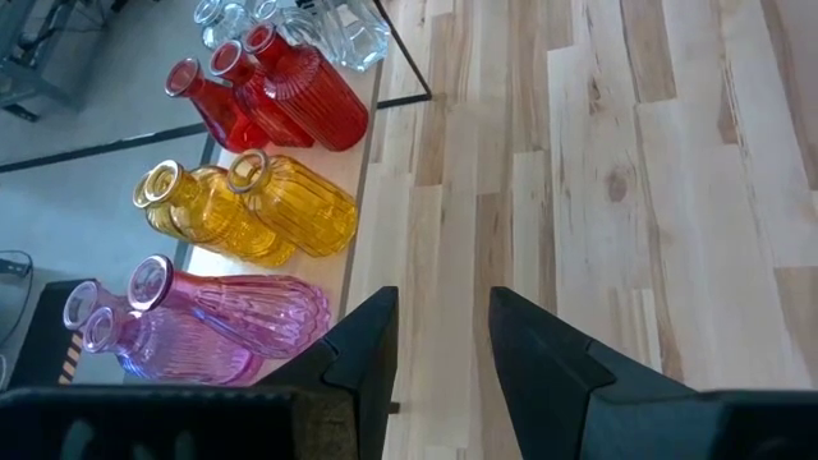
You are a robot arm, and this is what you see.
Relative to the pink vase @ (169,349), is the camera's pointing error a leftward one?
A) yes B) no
B)
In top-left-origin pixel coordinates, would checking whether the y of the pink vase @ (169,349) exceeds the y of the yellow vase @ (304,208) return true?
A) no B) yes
B)
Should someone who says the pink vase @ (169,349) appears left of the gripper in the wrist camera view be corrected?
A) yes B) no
B)
